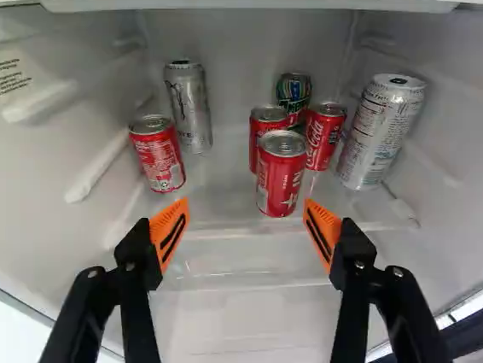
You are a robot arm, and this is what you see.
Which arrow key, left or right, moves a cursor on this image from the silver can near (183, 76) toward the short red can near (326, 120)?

right

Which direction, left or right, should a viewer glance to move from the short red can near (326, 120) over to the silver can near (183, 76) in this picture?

left

